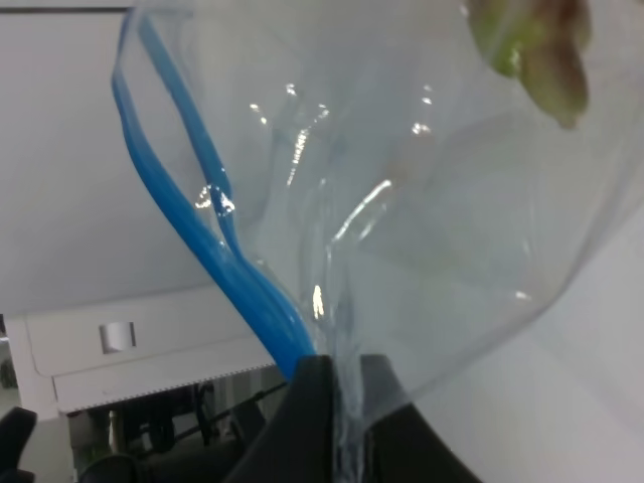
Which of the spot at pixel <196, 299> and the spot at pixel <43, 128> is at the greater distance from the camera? the spot at pixel <196, 299>
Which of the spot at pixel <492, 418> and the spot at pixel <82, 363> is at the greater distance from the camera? the spot at pixel <82, 363>
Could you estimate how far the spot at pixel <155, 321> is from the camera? approx. 1086 mm
